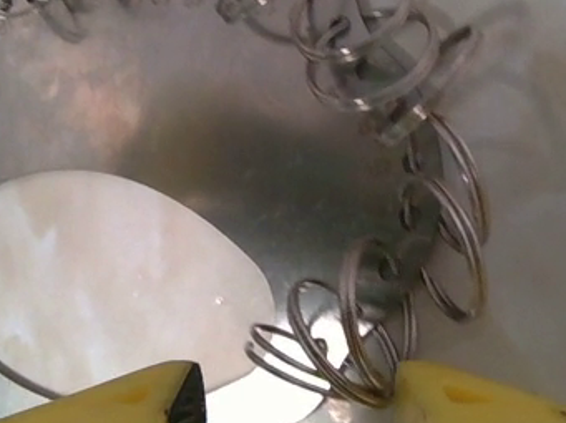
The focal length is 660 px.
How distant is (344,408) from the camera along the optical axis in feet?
0.374

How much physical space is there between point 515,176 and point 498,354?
27 millimetres

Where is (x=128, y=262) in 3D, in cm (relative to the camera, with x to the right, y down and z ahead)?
(-3.3, 1.1, 14.3)

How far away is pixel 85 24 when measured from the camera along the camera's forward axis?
0.510 ft

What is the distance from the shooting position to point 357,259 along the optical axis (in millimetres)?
113

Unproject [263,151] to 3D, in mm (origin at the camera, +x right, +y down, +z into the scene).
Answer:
(-4, -12, 125)

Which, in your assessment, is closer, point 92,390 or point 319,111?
point 92,390

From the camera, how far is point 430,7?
10.8 centimetres

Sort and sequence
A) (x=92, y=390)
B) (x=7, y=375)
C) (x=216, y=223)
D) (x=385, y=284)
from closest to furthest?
(x=92, y=390) → (x=385, y=284) → (x=216, y=223) → (x=7, y=375)

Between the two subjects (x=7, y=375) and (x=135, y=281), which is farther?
(x=7, y=375)

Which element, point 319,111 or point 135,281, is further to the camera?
point 135,281

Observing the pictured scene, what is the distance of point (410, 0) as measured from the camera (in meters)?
0.110

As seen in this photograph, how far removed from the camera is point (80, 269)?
0.151m

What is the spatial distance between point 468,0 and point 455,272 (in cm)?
4.4

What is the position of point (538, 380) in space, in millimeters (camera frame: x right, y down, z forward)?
(37, 25, 97)

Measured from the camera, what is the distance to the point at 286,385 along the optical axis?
120 millimetres

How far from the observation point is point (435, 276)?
0.348 feet

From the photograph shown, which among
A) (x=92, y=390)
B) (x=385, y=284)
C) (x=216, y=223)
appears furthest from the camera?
(x=216, y=223)

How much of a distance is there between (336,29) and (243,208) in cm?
3.8

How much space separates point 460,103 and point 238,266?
52 mm

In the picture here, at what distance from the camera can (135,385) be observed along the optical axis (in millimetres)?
85

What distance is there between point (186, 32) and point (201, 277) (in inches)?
2.04
